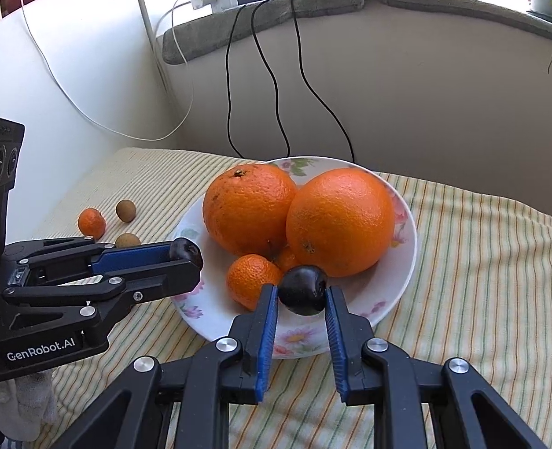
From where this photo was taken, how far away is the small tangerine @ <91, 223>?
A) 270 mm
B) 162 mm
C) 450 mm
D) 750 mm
A
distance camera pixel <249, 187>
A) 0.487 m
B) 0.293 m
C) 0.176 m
C
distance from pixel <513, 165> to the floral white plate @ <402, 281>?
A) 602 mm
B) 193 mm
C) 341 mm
C
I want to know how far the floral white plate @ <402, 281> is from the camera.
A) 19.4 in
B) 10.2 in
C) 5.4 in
C
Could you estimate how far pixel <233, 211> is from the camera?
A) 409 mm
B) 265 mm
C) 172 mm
C
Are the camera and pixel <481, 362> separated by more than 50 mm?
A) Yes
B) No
A
